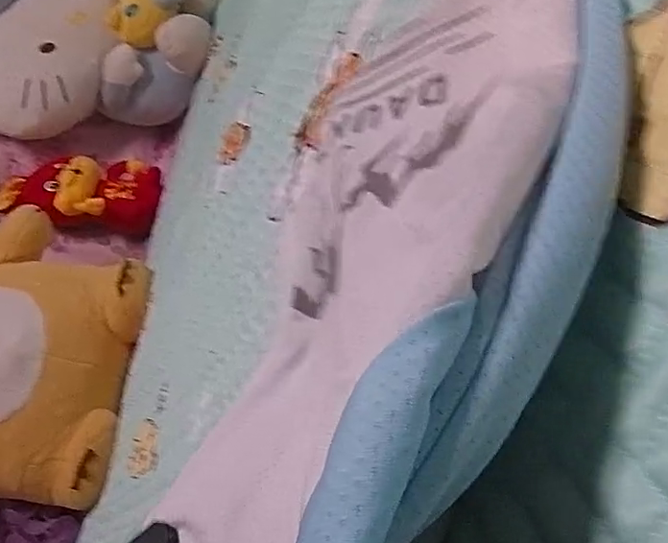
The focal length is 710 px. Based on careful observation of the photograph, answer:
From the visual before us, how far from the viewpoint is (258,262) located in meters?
0.51

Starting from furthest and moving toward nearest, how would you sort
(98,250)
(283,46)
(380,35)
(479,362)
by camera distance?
(98,250) → (283,46) → (380,35) → (479,362)

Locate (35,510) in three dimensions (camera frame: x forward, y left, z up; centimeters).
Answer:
(101.0, 47.0, -35.8)

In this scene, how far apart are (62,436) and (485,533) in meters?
0.92

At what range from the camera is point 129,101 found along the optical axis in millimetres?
1449

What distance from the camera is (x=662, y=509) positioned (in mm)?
126

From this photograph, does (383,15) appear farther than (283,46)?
No

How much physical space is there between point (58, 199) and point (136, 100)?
0.27 metres

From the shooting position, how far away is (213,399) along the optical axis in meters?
0.52

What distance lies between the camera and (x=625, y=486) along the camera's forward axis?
0.453 ft

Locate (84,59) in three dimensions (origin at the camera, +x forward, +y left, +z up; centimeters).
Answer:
(138.2, 50.1, 45.2)

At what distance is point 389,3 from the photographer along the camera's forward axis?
16.20 inches

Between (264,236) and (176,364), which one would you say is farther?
(176,364)

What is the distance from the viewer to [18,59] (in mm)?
1369

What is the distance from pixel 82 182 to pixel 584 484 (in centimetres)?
132.7

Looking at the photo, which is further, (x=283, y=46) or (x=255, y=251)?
(x=283, y=46)

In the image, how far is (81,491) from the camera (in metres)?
0.96

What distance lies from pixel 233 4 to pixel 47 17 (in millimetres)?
460

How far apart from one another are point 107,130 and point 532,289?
5.002 ft

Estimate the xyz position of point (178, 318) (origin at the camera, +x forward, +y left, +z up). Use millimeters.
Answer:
(766, 168, -49)

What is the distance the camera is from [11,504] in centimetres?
100.7

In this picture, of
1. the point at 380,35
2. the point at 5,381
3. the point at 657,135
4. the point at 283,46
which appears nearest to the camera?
the point at 657,135

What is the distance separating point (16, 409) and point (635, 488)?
3.262 feet
